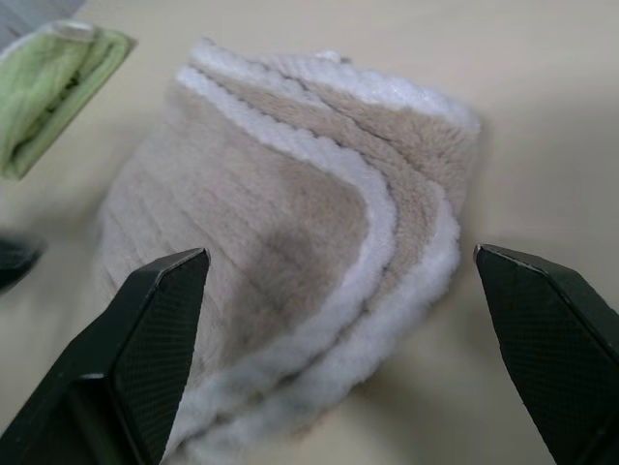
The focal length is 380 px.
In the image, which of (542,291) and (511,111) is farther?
(511,111)

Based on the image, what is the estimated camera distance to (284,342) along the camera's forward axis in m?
0.11

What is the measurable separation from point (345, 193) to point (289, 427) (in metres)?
0.07

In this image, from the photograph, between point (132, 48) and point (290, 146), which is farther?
point (132, 48)

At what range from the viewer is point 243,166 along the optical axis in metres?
0.15

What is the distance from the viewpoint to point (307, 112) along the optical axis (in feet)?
0.45

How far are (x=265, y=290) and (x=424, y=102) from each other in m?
0.07

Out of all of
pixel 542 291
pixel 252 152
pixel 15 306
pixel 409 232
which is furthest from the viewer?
pixel 15 306

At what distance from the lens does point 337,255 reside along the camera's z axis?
0.360 ft

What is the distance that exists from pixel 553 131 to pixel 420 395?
83mm

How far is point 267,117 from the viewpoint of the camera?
0.15m

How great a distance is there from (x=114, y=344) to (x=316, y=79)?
0.11m

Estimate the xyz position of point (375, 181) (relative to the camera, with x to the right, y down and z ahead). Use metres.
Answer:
(0.021, -0.015, 0.112)

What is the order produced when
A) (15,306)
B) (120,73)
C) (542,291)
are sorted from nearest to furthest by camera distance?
(542,291)
(15,306)
(120,73)

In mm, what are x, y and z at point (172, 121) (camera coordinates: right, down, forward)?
(-69, -58, 199)

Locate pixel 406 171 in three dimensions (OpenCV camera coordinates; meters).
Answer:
(0.030, -0.017, 0.110)

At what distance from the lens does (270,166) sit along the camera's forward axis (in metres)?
0.14

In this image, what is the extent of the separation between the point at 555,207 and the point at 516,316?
0.127ft

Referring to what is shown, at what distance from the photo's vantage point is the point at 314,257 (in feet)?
0.37

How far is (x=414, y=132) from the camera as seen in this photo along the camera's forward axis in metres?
0.11

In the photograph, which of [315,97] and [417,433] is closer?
[417,433]

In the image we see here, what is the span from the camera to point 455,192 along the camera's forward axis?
4.18 inches

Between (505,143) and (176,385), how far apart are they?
0.351 ft
